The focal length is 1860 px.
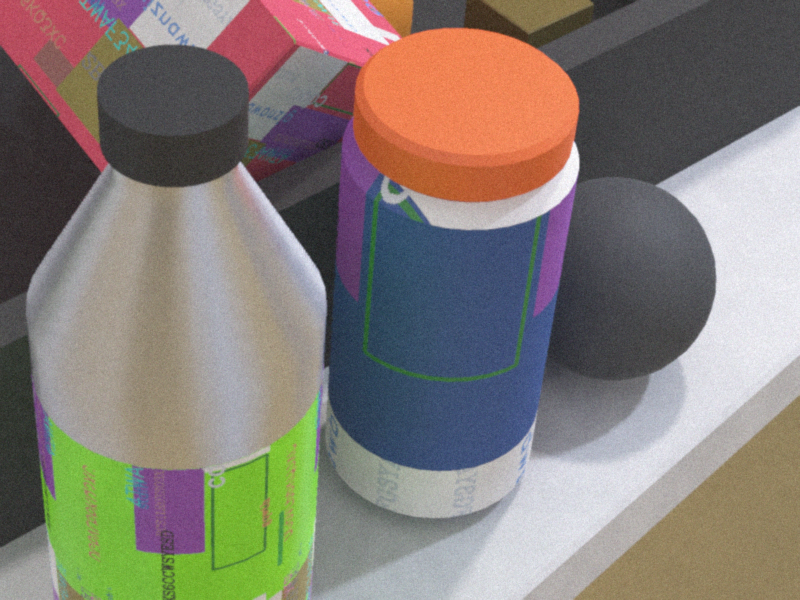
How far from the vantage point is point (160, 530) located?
411 millimetres

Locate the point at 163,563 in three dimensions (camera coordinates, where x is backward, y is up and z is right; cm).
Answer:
(-41.9, -5.9, -5.3)

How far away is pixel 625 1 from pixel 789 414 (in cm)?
111.2

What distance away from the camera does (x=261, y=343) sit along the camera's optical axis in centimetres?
38.8

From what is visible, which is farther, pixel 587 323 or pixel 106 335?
pixel 587 323

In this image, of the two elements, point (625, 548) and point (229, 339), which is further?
point (625, 548)

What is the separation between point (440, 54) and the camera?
0.475 meters

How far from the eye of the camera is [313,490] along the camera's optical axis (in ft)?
1.445

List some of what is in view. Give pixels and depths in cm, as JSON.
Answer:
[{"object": "bottle", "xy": [177, 355], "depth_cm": 38.1}, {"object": "ball", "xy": [630, 281], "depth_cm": 54.2}]

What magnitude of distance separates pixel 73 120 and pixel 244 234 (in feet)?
0.487

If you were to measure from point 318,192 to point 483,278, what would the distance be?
77mm

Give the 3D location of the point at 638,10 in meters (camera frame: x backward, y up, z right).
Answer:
(-0.604, 0.094, 0.078)

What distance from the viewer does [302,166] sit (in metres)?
0.534

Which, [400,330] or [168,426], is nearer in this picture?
[168,426]

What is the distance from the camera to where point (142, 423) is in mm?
388

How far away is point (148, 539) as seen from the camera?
41.3 cm

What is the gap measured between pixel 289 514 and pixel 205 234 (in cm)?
8.3

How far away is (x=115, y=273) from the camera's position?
379mm
